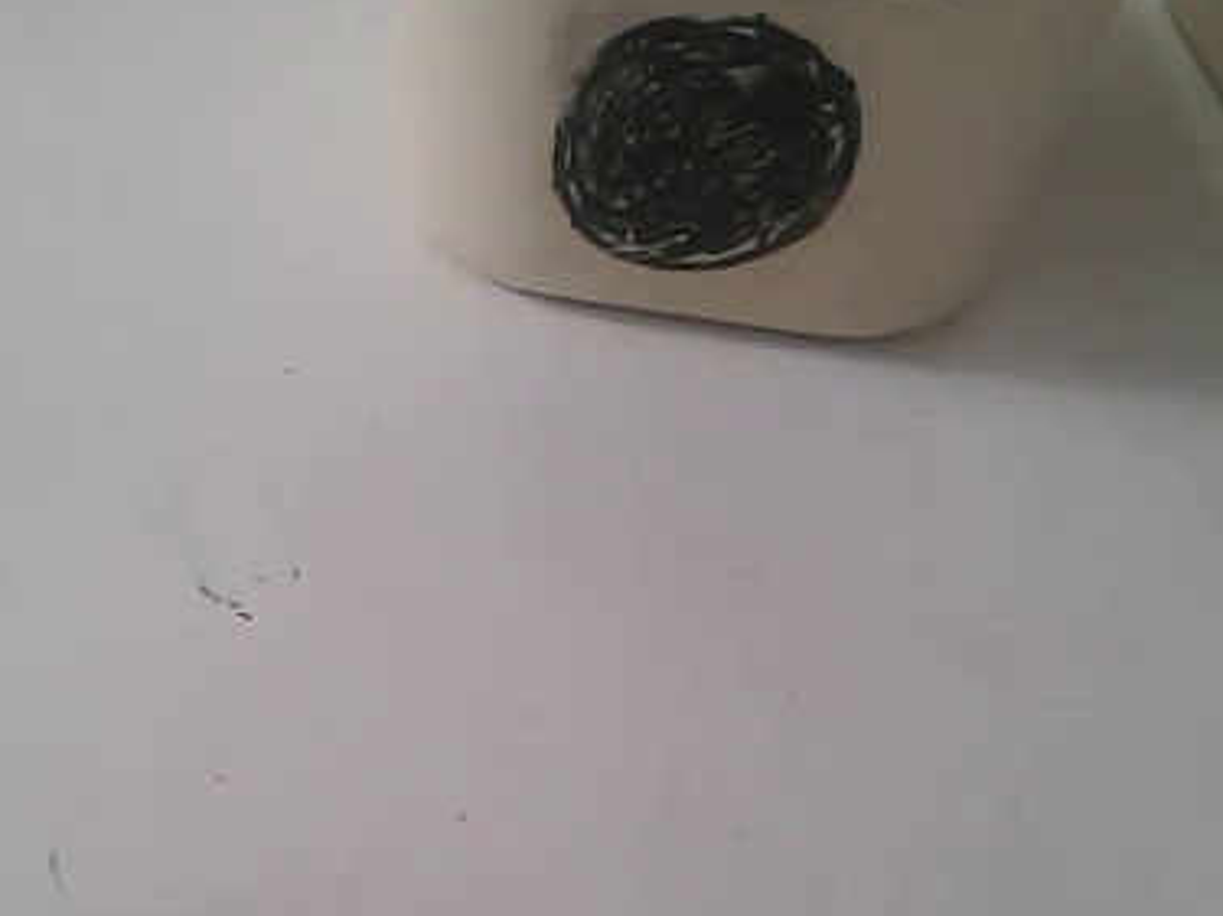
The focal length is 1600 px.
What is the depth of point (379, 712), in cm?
25.3
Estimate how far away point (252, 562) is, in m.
0.272
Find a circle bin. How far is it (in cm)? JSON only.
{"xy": [728, 132], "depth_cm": 26.8}
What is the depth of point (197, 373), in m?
0.303
